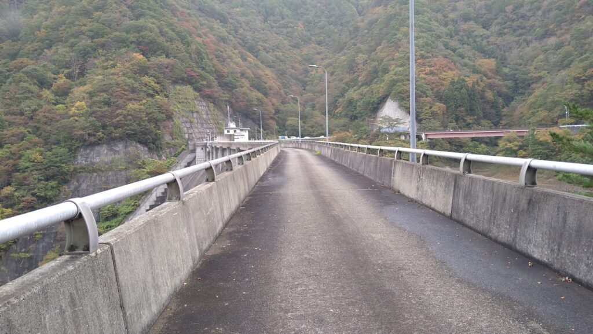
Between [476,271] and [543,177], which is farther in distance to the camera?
[543,177]

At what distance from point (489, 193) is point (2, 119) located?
75288mm

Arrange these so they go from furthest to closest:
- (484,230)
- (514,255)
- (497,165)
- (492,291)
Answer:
(497,165)
(484,230)
(514,255)
(492,291)

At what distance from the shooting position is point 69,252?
291 cm

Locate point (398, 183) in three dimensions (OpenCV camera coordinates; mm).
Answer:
(3045, 500, 12680)

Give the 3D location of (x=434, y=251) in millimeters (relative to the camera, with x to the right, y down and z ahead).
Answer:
(2007, 1234, 6211)

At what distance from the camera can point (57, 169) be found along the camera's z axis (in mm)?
59219

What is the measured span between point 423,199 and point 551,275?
541 centimetres

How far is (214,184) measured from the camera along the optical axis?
7777 mm

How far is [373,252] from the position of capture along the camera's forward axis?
6195mm

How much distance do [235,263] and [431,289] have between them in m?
2.57

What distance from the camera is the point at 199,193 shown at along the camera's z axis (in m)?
6.43

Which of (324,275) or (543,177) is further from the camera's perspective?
(543,177)

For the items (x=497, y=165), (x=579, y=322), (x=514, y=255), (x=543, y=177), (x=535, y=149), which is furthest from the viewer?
(x=535, y=149)

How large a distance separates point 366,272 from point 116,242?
309cm

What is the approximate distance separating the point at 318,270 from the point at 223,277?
1.19 meters

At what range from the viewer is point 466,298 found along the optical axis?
437cm

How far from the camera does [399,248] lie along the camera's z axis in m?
6.39

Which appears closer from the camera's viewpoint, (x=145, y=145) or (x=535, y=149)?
(x=535, y=149)

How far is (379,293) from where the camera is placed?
4.54 metres

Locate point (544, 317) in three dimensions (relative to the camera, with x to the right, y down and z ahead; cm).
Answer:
(223, 136, 384)

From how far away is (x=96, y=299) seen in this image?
2.86m

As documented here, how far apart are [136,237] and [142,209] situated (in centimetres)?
5146
